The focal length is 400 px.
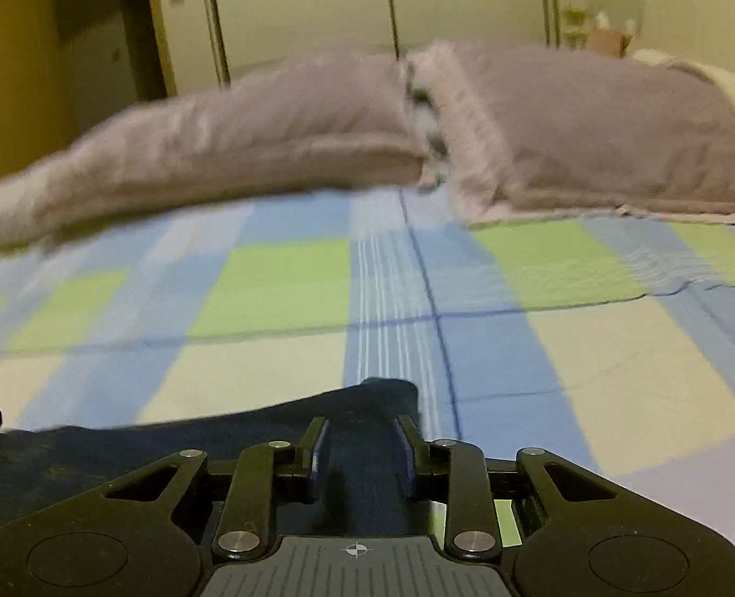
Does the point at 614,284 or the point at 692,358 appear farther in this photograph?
the point at 614,284

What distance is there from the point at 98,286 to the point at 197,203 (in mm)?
242

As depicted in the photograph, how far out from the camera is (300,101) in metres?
0.566

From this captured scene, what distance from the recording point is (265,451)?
83 mm

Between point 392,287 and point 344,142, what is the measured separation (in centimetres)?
30.2

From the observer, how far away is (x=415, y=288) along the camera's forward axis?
33.6 cm

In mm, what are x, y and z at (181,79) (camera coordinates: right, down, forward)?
(-943, -1152, 1680)

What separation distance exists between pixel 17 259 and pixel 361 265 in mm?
716

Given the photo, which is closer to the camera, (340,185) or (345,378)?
(345,378)

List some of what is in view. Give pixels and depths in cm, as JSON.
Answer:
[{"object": "checked bedsheet", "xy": [276, 285], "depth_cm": 36.1}]

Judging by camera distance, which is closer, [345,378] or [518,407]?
[518,407]

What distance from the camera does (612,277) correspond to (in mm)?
324

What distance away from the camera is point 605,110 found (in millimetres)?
519

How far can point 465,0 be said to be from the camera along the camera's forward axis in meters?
1.562

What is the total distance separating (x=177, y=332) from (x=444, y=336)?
21.7 cm

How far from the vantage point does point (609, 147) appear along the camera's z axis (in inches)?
19.25

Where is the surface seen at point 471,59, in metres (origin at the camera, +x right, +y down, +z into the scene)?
(0.183, -0.424, 0.599)

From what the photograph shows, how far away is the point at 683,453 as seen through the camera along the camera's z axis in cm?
15.7
